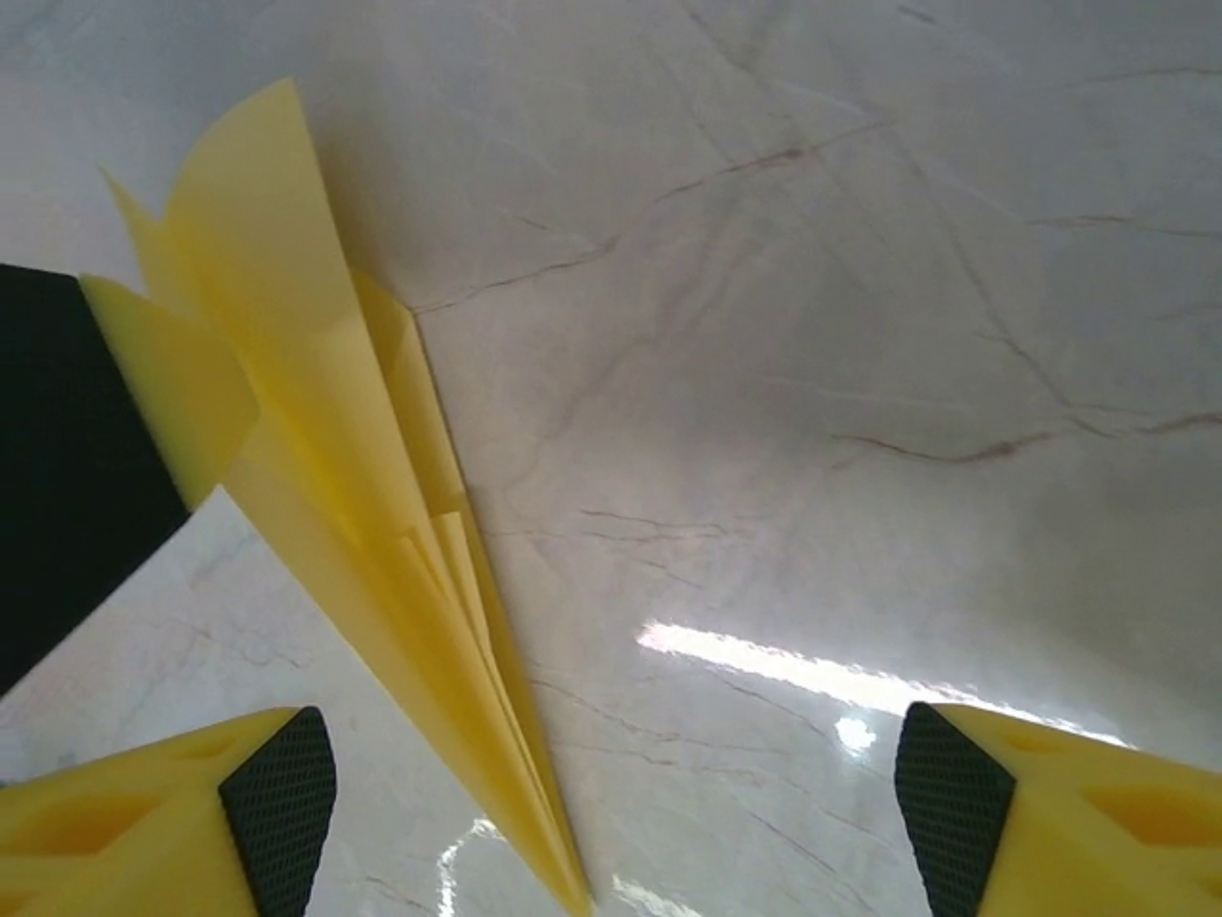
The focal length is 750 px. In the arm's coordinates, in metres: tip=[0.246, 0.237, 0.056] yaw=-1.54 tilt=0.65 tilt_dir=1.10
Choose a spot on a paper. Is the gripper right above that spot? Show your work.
Paper: pixel (273, 367)
Where the gripper would land: (765, 621)
Gap right in the image ≈ -0.126 m
Gap up in the image ≈ 0.043 m
Image right, in the arm's axes = (cos(yaw), sin(yaw)) = (cos(-1.54), sin(-1.54)) = (0.031, -1.000)
Image up, in the arm's axes = (-sin(yaw), cos(yaw)) = (1.000, 0.031)
Move = gap right · image right + gap up · image up = -0.126 · (0.031, -1.000) + 0.043 · (1.000, 0.031) = (0.039, 0.127) m
Target = tip + move = (0.246, 0.237) + (0.039, 0.127) = (0.285, 0.364) m
Distance to move = √(0.039² + 0.127²) = 0.133 m
Lined up (within 0.02 m)? 0.133 ≥ 0.02, so no
